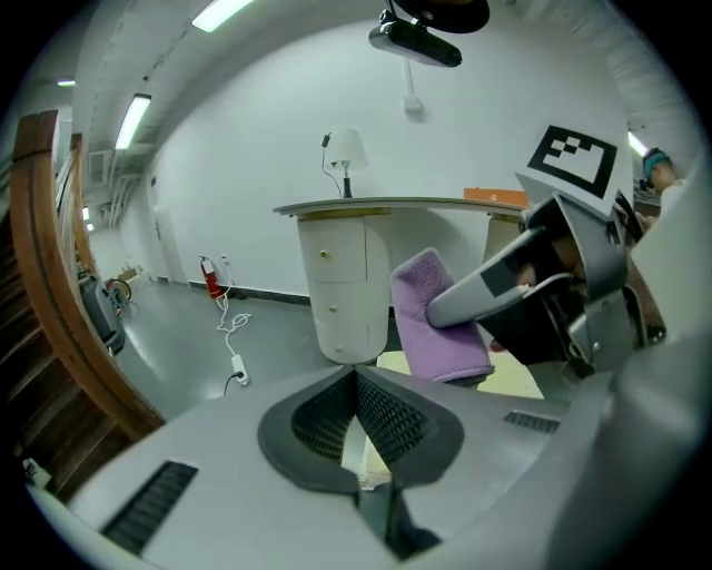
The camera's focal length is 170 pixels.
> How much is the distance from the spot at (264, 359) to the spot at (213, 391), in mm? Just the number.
336
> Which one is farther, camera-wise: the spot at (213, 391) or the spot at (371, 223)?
spot at (213, 391)
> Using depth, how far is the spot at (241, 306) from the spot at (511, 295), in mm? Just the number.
1771
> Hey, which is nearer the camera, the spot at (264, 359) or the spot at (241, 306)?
spot at (264, 359)
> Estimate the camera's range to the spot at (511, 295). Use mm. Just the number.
78
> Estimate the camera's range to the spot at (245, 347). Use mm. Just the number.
946
